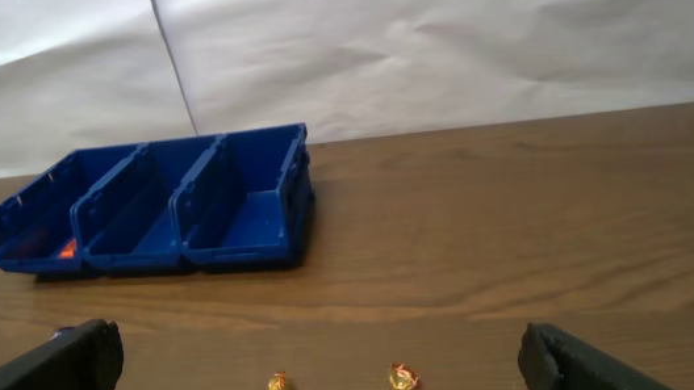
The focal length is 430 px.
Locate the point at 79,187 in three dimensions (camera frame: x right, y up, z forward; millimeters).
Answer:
(-315, 9, 488)

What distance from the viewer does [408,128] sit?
599mm

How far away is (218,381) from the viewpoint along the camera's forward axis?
293mm

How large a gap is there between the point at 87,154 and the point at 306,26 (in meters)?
0.30

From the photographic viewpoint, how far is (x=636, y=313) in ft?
0.98

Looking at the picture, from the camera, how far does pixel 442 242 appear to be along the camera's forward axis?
39.3 centimetres

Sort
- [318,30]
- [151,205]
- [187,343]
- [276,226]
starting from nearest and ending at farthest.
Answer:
[187,343], [276,226], [151,205], [318,30]

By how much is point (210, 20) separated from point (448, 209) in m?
0.37

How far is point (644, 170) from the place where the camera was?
45.1cm

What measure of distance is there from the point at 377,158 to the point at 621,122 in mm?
307

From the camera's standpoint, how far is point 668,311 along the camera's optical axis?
29.8cm

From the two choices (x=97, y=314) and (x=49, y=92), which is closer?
(x=97, y=314)

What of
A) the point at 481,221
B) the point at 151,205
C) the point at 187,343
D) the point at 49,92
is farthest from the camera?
the point at 49,92

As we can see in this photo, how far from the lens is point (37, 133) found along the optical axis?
0.63 m

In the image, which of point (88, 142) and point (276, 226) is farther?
point (88, 142)

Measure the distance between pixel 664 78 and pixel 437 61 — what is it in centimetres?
29.5

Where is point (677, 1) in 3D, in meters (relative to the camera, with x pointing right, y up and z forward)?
(0.385, 0.226, 0.518)

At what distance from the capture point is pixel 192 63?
55.3 cm

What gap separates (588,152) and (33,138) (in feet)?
2.51

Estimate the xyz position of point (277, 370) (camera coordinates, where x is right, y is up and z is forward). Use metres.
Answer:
(-0.048, -0.122, 0.295)

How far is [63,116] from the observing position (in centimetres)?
60.7

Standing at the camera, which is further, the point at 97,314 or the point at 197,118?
the point at 197,118

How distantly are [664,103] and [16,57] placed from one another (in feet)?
2.87
